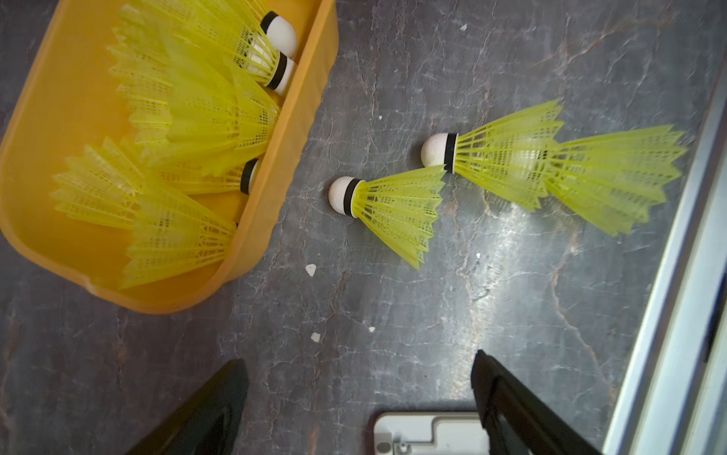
Input: offset fingertips→the neon yellow-green shuttlecock seen at column 607, row 174, gripper frame, all three axes
Output: Right: 14 cm, then up: 5 cm, then forward: 8 cm.
Input: Give the vertical distance between the gripper's pointing direction and the shallow orange-yellow plastic storage box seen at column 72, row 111 in the hand-mounted camera view.
Output: Up: 7 cm.
Input: Looking at this photo, what's the depth of the shallow orange-yellow plastic storage box?
Output: 17 cm.
Input: The shallow orange-yellow plastic storage box sideways from the fingers: how far?
Output: Left: 20 cm.
